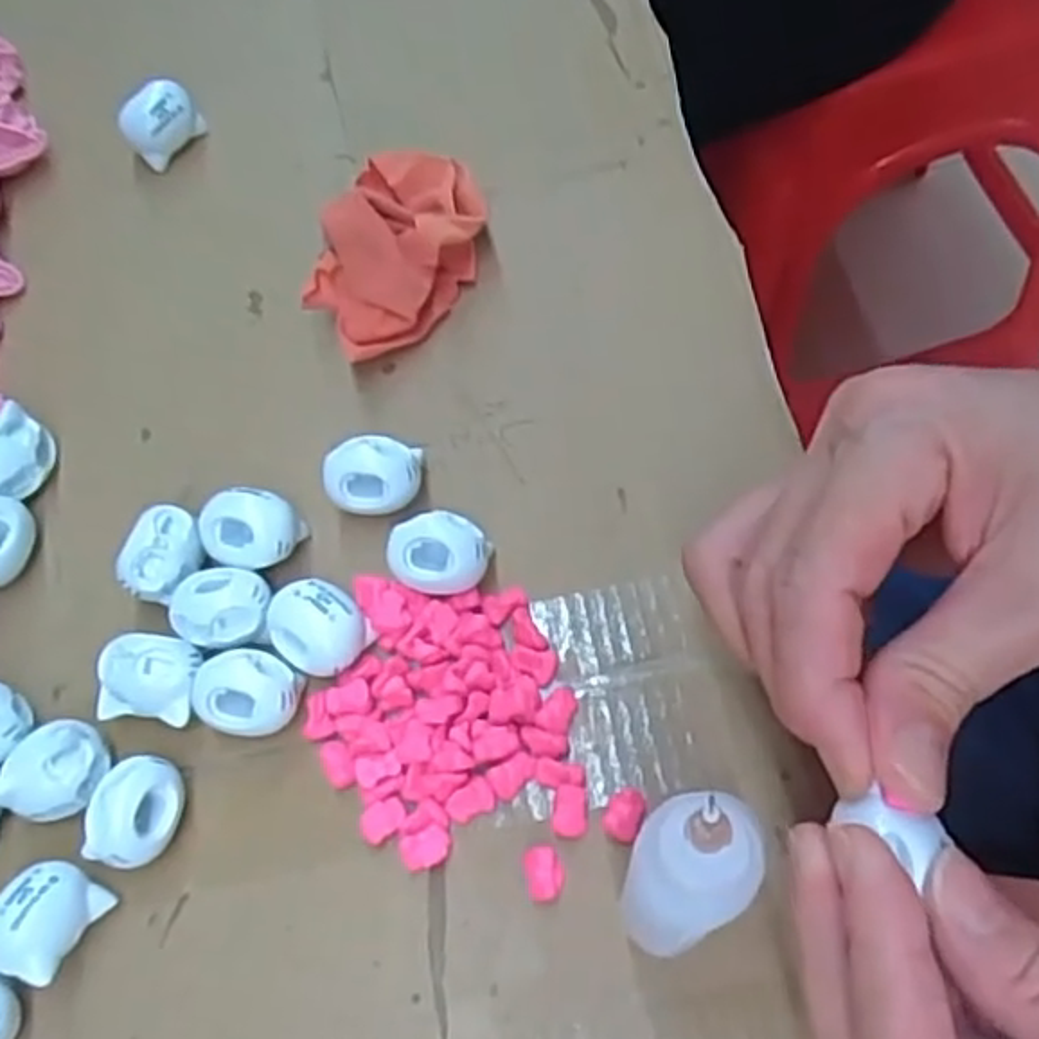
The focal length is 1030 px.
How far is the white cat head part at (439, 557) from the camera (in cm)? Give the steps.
Edges: (385, 552), (492, 552)
True size ≈ 2.8 cm
Size in the image = 492 - 385 = 107 px
Depth = focal length * true size / size in the image = 1030 * 2.8 / 107 = 27.0 cm
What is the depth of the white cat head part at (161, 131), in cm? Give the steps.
Edges: (132, 149), (189, 94)
True size ≈ 2.6 cm
Size in the image = sqrt((189 - 132)^2 + (149 - 94)^2) = 79 px
Depth = focal length * true size / size in the image = 1030 * 2.6 / 79 = 33.9 cm
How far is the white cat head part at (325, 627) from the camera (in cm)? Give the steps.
Edges: (277, 591), (355, 662)
True size ≈ 2.7 cm
Size in the image = sqrt((355 - 277)^2 + (662 - 591)^2) = 105 px
Depth = focal length * true size / size in the image = 1030 * 2.7 / 105 = 26.5 cm
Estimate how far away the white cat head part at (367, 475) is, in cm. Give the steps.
Edges: (322, 475), (422, 475)
True size ≈ 2.7 cm
Size in the image = 422 - 322 = 100 px
Depth = focal length * true size / size in the image = 1030 * 2.7 / 100 = 27.8 cm
